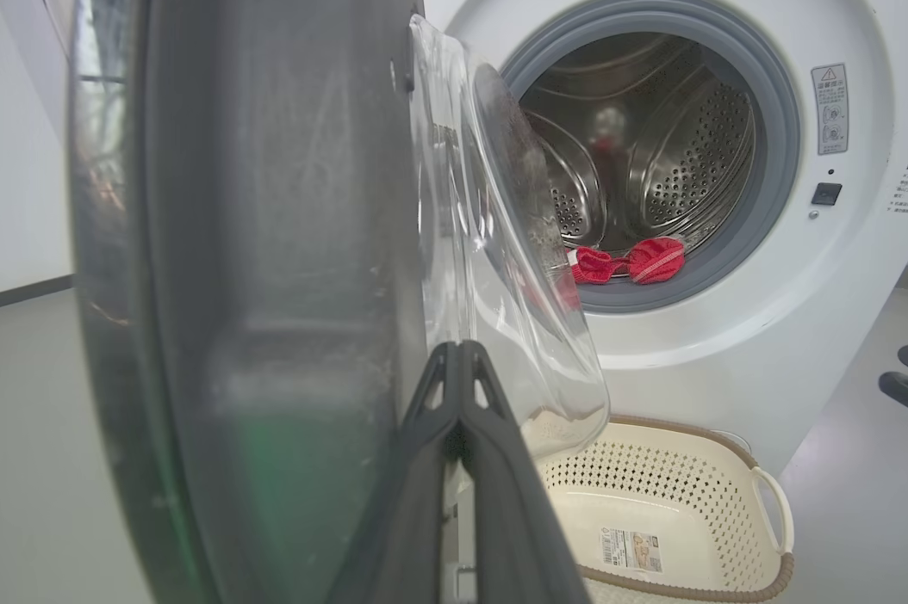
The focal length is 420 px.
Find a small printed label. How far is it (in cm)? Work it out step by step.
Position in the image: (628, 546)
Edges: (601, 545), (660, 554)
Apparent size = sqrt((660 - 601)^2 + (554 - 545)^2) = 60 px
Physical size ≈ 8.2 cm
Depth = focal length * physical size / apparent size = 420 * 8.2 / 60 = 57.4 cm
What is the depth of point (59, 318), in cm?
102.7
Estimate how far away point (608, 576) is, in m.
0.452
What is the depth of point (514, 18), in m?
0.394
